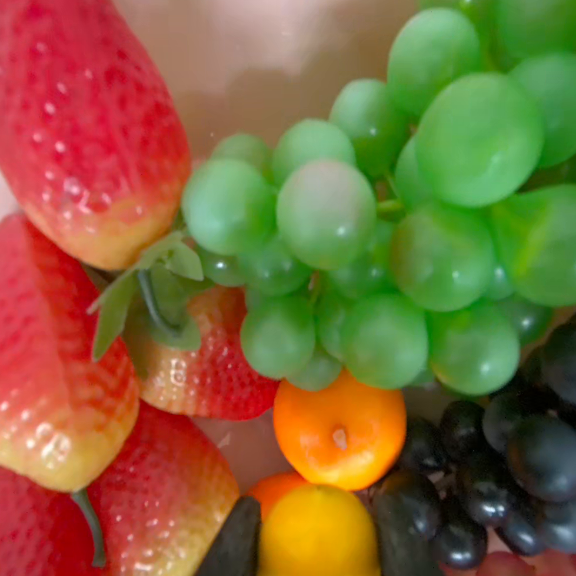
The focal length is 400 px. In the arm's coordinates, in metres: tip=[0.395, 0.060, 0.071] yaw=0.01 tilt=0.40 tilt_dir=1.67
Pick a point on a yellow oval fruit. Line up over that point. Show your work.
Yellow oval fruit: at (319, 556)
Spot straight below the gripper: (314, 515)
Offset right in the picture ≈ 0.001 m
Offset up in the picture ≈ 0.004 m
Picture right, in the arm's axes = (cos(yaw), sin(yaw)) = (cos(0.01), sin(0.01)) = (1.000, 0.010)
Picture up, in the arm's axes = (-sin(yaw), cos(yaw)) = (-0.010, 1.000)
Move = offset right × picture right + offset up × picture up = 0.001 × (1.000, 0.010) + 0.004 × (-0.010, 1.000) = (0.001, 0.004) m
Goal = tip + move = (0.395, 0.060) + (0.001, 0.004) = (0.396, 0.064) m
Distance to move = √(0.001² + 0.004²) = 0.004 m
Lined up before moving (within 0.02 m)? 0.004 < 0.02, so yes
